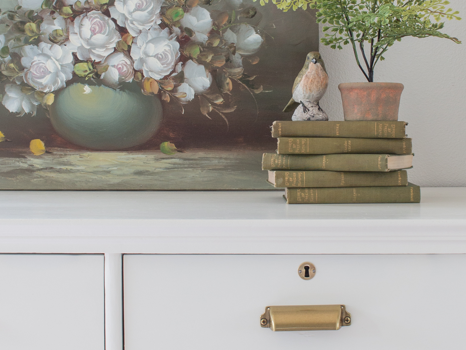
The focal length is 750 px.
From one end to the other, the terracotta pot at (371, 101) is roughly 2.8 inches.
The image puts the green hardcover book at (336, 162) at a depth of 36.2 inches.
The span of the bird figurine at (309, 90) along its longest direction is 3.6 inches.
